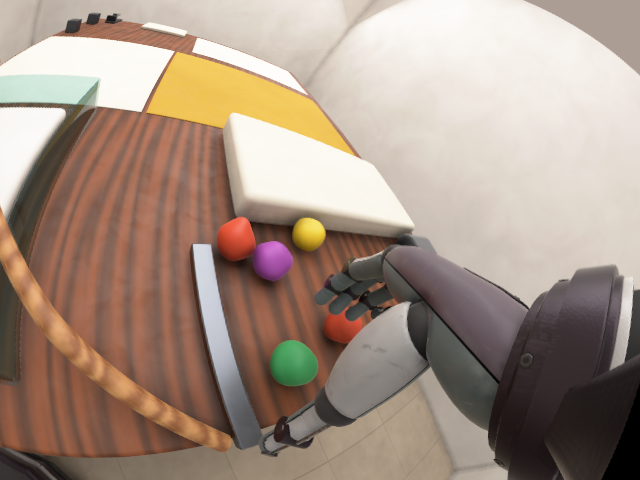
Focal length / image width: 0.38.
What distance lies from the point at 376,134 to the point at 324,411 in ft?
6.274

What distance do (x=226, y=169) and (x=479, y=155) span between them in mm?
1370

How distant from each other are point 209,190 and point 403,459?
5.067ft

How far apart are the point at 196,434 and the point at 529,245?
142.1 cm

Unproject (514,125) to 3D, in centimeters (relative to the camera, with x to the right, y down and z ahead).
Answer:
(109.6, -64.5, 95.2)

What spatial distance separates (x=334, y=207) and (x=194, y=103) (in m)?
0.412

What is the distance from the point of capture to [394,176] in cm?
160.0

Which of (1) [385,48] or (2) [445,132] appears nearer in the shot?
(2) [445,132]

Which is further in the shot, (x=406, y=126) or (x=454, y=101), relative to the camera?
(x=406, y=126)

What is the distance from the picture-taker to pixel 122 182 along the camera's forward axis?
0.800 ft

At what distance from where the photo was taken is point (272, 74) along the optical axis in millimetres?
994

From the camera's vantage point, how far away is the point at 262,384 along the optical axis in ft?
0.704

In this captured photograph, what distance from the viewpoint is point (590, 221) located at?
0.650 m

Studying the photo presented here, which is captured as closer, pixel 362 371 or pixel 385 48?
pixel 362 371

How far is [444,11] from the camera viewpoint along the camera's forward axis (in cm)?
114.9

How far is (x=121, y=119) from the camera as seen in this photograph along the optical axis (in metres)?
0.295

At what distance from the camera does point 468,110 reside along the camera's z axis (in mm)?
1164

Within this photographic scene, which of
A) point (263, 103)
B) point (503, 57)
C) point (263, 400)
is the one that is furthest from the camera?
point (503, 57)

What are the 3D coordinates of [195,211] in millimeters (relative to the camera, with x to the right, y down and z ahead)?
(-167, -38, 296)

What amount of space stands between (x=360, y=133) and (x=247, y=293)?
187.8 cm

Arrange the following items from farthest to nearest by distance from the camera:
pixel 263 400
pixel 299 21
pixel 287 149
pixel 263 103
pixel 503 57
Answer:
1. pixel 299 21
2. pixel 503 57
3. pixel 263 103
4. pixel 287 149
5. pixel 263 400

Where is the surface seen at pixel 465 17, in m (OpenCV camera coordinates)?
(1.093, -1.672, 1.034)

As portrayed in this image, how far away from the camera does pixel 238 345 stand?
228mm
